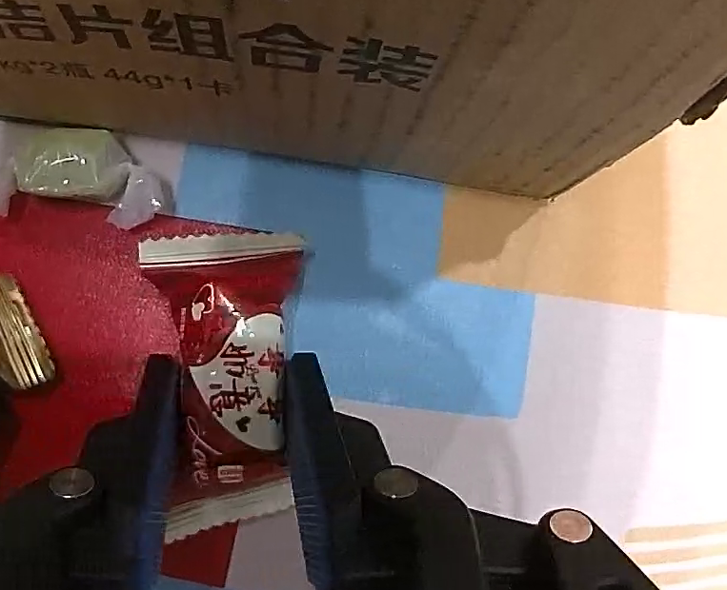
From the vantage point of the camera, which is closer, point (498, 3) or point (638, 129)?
point (498, 3)

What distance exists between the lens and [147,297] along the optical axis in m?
0.129

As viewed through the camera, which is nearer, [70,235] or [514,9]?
[514,9]

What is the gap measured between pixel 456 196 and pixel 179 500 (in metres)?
0.094

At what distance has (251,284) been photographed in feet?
0.378

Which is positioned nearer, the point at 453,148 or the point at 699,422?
the point at 453,148

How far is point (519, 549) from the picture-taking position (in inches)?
3.09

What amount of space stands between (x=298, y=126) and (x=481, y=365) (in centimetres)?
7.0

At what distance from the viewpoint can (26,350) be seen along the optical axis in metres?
0.117

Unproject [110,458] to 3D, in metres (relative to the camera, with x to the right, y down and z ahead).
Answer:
(-0.039, 0.027, 0.085)

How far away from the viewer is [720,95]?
74mm

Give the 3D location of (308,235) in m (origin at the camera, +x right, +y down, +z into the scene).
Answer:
(-0.013, -0.014, 0.136)

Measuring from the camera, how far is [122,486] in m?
0.078

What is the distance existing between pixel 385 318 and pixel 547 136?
0.187ft

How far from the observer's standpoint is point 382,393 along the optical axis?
13.5cm

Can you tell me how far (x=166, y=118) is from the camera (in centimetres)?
11.3

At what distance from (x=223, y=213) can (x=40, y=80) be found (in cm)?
5.2
